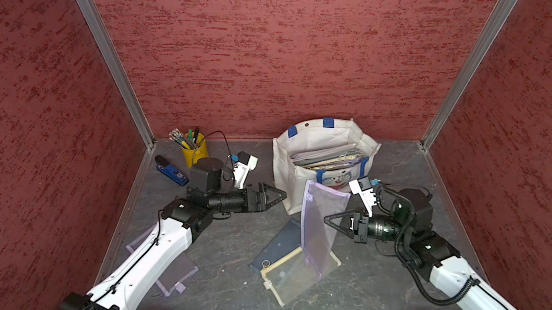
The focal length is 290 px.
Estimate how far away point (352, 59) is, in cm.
97.2
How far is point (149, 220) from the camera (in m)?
0.994
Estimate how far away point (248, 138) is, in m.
1.264
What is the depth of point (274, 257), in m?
0.906
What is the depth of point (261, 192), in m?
0.645
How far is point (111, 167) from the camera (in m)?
0.995
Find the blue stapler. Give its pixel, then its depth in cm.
(162, 165), 109.1 cm
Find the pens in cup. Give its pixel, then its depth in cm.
(188, 141), 105.0 cm
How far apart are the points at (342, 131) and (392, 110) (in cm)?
29.0
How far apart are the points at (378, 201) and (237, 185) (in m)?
0.330
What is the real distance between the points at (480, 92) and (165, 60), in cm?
105.3
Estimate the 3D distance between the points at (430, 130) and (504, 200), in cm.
43.1
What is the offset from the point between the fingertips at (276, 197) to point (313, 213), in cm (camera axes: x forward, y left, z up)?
0.1, -9.4, -4.0
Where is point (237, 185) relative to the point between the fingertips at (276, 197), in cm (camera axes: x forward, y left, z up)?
-4.8, 9.4, 3.4
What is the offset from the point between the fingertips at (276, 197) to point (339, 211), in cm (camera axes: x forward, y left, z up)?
-4.8, -14.8, -2.8
